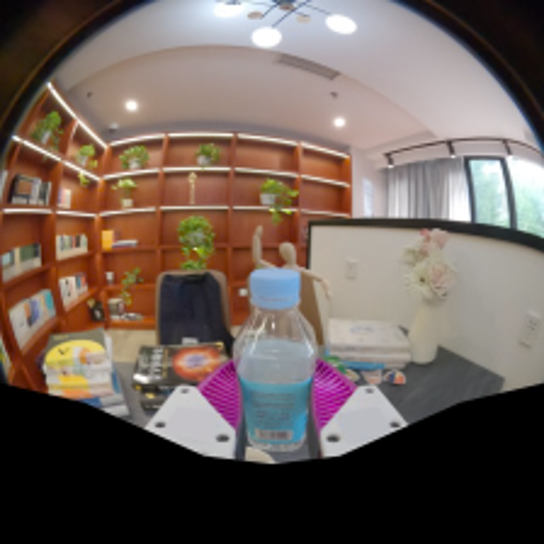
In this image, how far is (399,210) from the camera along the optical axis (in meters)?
2.477

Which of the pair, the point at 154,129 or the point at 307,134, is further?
the point at 307,134

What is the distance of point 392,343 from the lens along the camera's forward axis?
0.459m

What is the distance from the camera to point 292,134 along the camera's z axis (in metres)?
2.249

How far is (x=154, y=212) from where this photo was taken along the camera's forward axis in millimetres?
2061

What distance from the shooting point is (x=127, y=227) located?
198.1cm

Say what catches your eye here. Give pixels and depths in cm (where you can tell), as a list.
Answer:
- round container [321, 392]
- dark tabletop [450, 384]
- clear plastic water bottle [275, 365]
- dark office chair [193, 304]: 93.3 cm

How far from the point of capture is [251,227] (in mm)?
2427

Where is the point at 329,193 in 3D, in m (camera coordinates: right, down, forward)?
(0.750, -1.047, 2.660)

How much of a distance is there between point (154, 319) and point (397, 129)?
3650 millimetres

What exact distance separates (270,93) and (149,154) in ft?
4.994

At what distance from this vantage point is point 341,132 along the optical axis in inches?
83.91

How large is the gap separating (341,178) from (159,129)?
8.094ft

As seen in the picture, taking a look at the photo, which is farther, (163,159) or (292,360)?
(163,159)

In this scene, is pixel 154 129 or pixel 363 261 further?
pixel 154 129

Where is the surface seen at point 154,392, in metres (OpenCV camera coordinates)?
(-0.245, 0.249, 0.329)

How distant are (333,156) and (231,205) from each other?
160.3cm

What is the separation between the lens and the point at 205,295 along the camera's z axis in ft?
3.082
